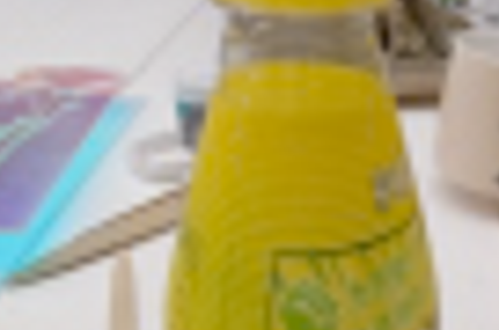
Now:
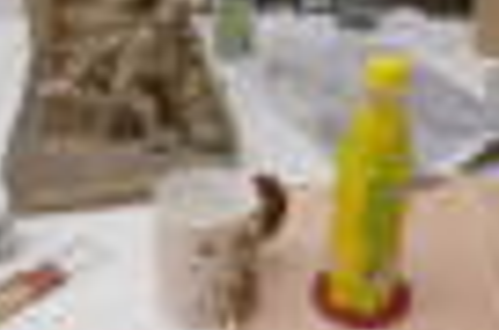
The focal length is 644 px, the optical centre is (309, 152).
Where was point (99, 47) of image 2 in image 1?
out of view
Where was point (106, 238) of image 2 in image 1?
hidden
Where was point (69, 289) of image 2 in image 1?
hidden
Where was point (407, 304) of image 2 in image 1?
out of view
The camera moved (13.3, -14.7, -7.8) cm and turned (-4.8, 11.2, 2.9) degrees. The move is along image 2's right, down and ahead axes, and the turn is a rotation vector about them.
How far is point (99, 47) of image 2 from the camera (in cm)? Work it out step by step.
In image 1: out of view, so can't triangulate
Depth ≈ 73.6 cm
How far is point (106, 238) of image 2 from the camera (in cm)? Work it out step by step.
In image 1: hidden, so can't triangulate
Depth ≈ 62.8 cm
